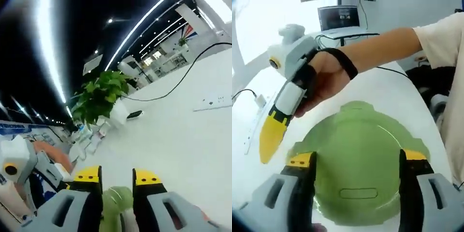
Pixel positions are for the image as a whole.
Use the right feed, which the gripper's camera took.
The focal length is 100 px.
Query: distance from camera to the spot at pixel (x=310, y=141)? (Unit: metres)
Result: 0.120 metres
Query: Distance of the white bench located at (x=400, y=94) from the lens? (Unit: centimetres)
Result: 28.1 centimetres
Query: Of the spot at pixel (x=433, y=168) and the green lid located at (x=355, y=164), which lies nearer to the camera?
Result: The green lid located at (x=355, y=164)
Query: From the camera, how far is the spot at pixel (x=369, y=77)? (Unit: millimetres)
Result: 349 millimetres
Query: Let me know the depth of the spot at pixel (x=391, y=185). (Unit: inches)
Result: 3.6 inches
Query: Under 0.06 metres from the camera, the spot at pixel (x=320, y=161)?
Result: No
